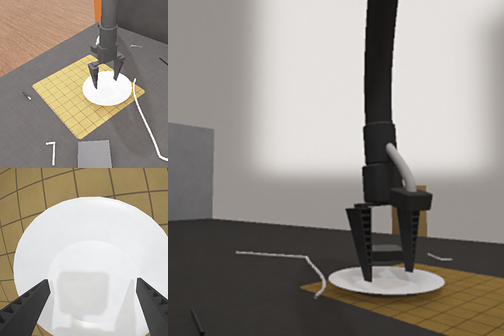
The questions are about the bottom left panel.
Q: How far away does the spot at column 22, row 242 sit from the point where this was shot, in millimeters? Leave out the unit.
A: 121
Q: What depth does the camera see the plate at column 95, row 266 at, in millimeters? Leave out the unit.
A: 126
Q: Looking at this photo, is the spot at column 17, row 268 or the spot at column 86, row 198 farther from where the picture was taken?
A: spot at column 17, row 268
Q: Camera-to-spot at column 66, row 178 range, in millimeters? Leave out the unit.
A: 114
